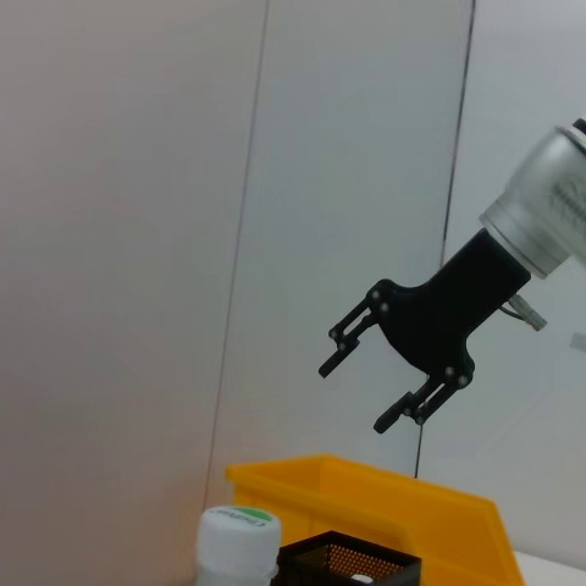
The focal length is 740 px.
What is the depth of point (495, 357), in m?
0.976
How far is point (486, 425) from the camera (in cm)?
97.4
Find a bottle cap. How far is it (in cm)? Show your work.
Position in the image: (238, 532)
Opposite edges: (198, 538), (280, 544)
Span in pixels = √((280 - 198)² + (544 - 538)²) = 82 px
Actual span ≈ 3.0 cm
Distance from the camera = focal length · actual span / span in pixels = 740 · 3.0 / 82 = 27.1 cm
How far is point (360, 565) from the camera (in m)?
0.504
